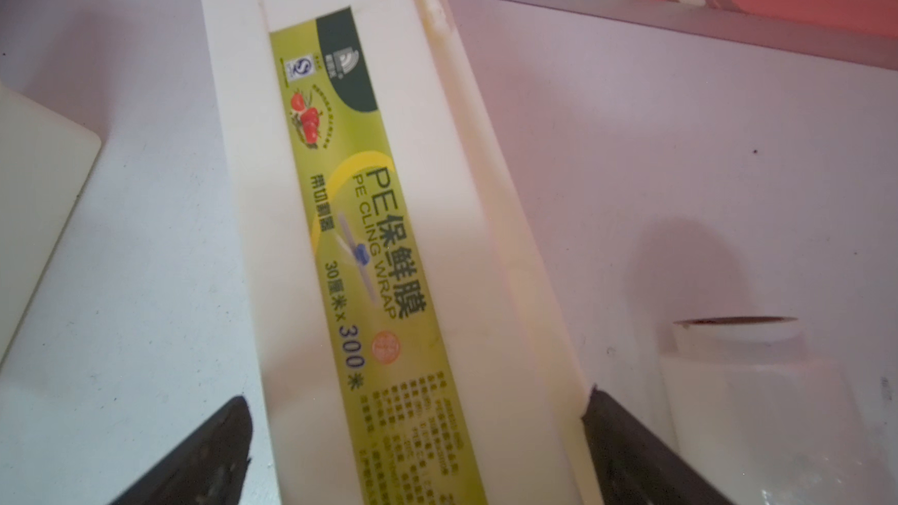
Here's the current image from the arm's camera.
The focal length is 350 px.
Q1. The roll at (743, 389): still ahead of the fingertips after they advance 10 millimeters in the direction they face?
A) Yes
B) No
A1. A

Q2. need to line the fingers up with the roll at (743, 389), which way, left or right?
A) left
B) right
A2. B

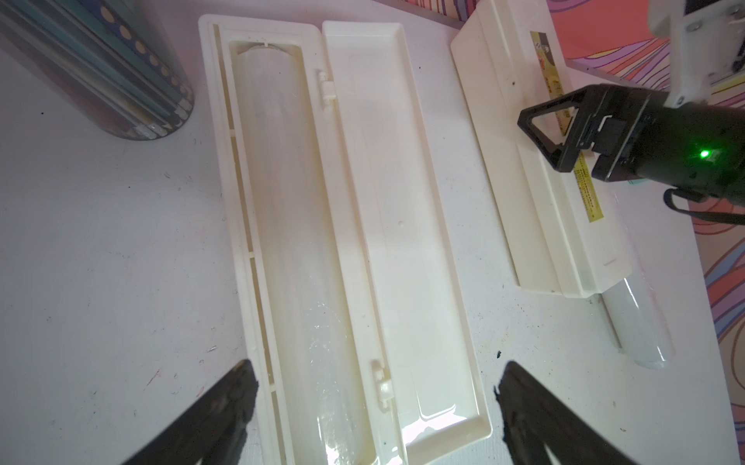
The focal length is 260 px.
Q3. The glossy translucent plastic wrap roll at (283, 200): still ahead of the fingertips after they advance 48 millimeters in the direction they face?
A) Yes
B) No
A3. A

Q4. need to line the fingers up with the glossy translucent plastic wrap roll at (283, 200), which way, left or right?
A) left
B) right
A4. A

